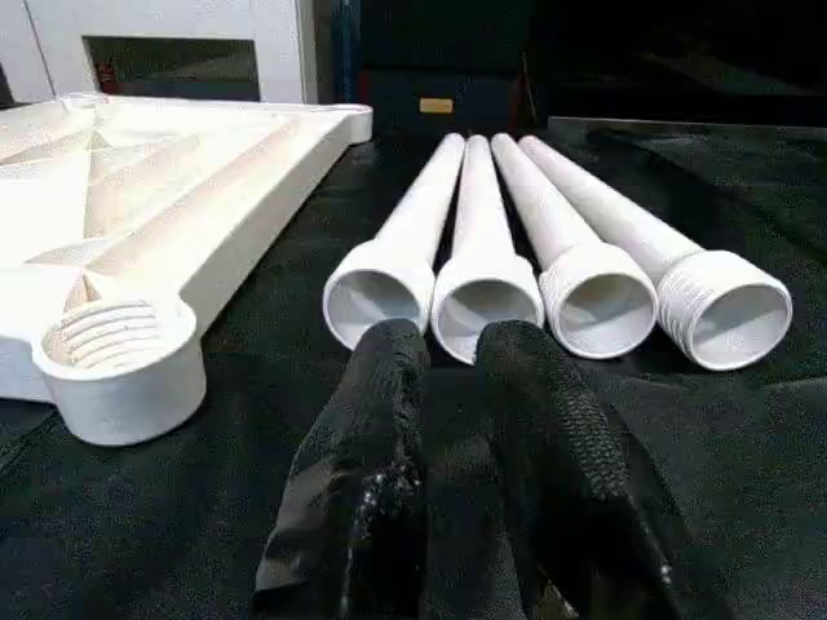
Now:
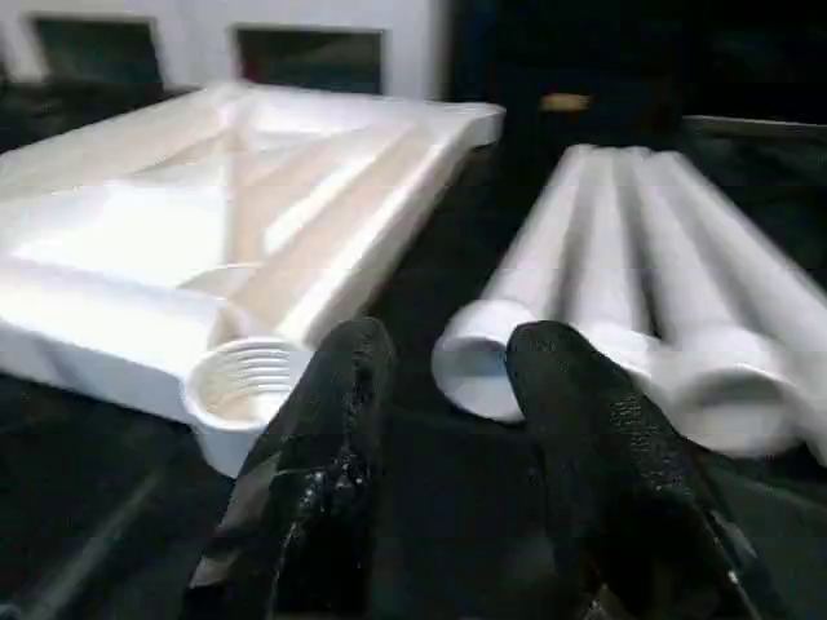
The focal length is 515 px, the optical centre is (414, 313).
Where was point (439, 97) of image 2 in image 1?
[313, 102]
